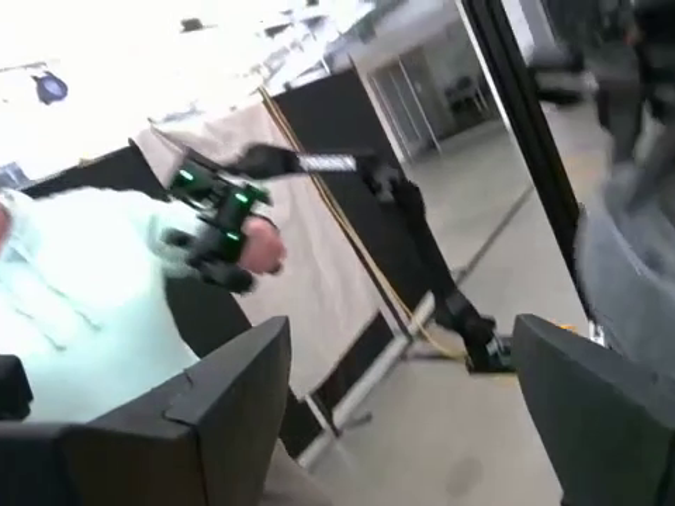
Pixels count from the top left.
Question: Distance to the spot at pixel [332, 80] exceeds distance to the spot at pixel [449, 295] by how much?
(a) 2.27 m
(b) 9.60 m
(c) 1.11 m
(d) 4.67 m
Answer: a

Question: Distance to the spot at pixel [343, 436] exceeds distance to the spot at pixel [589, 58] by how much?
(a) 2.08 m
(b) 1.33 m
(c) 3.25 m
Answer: a

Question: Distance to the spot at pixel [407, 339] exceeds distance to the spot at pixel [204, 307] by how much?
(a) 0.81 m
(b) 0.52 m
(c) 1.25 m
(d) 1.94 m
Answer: a

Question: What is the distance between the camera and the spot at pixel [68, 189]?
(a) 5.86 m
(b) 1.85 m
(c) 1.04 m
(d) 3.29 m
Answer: b

